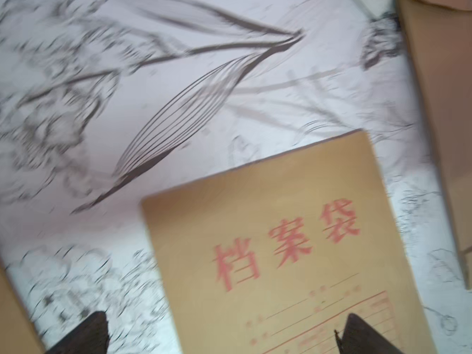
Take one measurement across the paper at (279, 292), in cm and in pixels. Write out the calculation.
True size ≈ 23.9 cm
Edges: (176, 324), (403, 254)
Apparent size = √((403 - 176)² + (324 - 254)²) = 238 px
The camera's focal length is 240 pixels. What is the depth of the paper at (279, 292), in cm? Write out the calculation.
Depth = focal length × true size / apparent size = 240 × 23.9 / 238 = 24.1 cm
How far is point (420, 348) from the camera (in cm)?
25.0
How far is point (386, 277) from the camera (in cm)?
24.6
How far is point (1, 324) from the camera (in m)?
0.176
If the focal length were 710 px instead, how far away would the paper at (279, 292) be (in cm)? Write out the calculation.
Depth = focal length × true size / apparent size = 710 × 23.9 / 238 = 71.3 cm
